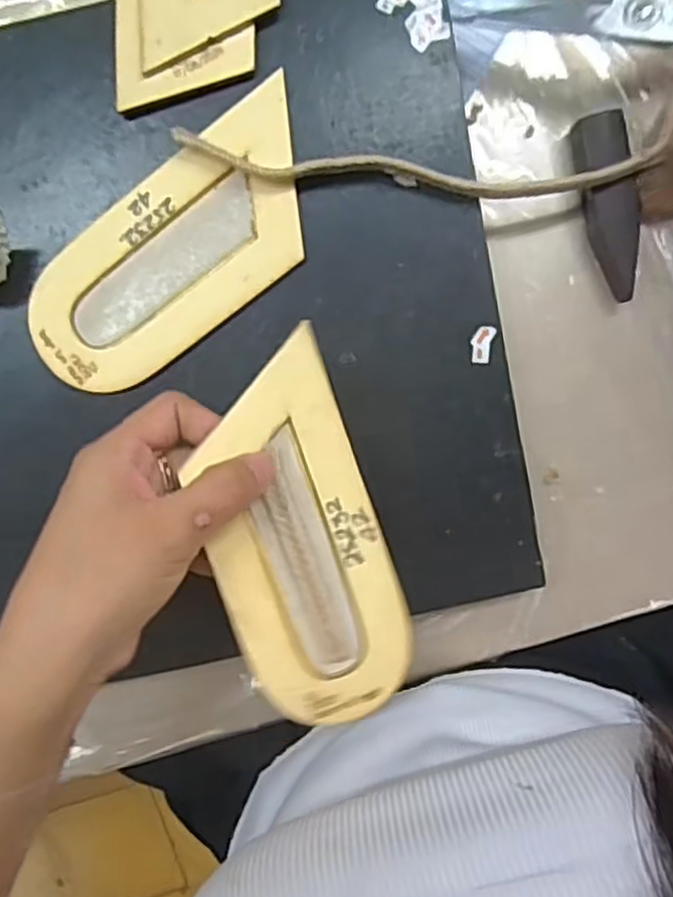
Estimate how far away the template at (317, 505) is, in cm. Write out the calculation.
Edges: (249, 385), (364, 717)
Real span ≈ 14.5 cm
Span in pixels = sqrt((364 - 249)^2 + (717 - 385)^2) = 351 px
Focal length ≈ 720 px
Depth = focal length * real span / span in pixels = 720 * 14.5 / 351 = 29.7 cm
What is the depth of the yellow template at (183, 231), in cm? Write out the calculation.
Edges: (34, 349), (291, 135)
Real span ≈ 15.1 cm
Span in pixels = sqrt((291 - 34)^2 + (349 - 135)^2) = 334 px
Depth = focal length * real span / span in pixels = 720 * 15.1 / 334 = 32.6 cm
